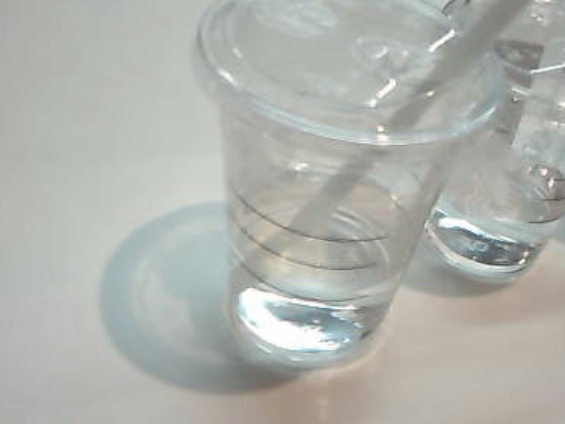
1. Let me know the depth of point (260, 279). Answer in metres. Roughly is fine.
0.24 metres
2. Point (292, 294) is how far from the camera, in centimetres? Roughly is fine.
24 centimetres
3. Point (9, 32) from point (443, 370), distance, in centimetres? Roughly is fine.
32 centimetres
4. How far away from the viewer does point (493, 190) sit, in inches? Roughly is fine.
11 inches
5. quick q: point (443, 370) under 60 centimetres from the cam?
yes
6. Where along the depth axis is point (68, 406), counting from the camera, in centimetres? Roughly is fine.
25 centimetres
